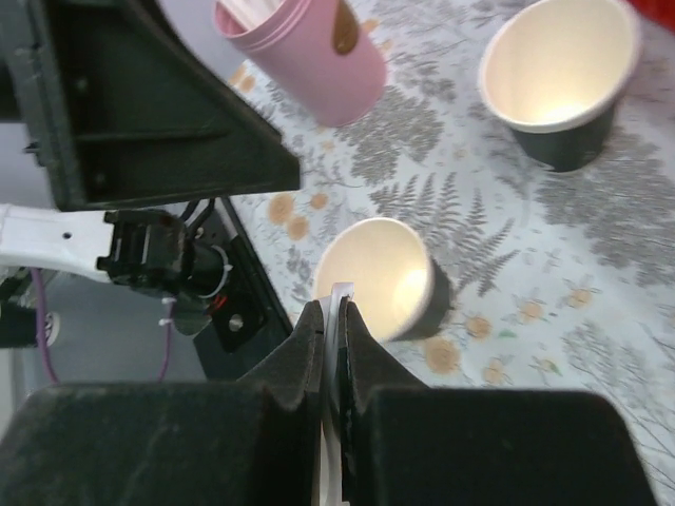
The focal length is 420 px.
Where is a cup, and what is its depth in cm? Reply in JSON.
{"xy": [556, 71], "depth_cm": 28.4}
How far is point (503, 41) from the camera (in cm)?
27.3
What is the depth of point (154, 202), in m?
0.148
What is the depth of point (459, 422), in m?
0.032
